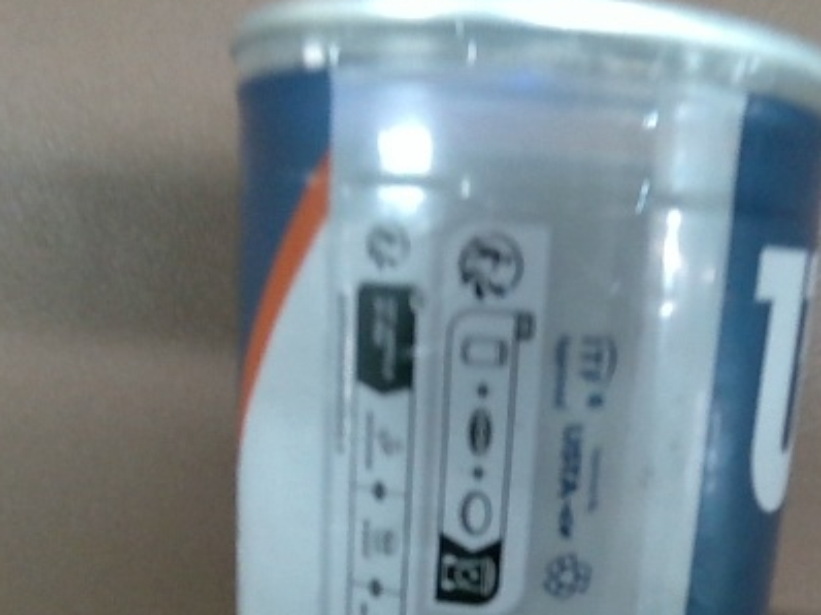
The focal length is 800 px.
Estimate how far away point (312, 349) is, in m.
0.08
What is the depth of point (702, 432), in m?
0.08
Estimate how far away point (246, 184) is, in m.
0.09
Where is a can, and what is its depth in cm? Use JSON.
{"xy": [531, 265], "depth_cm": 7.5}
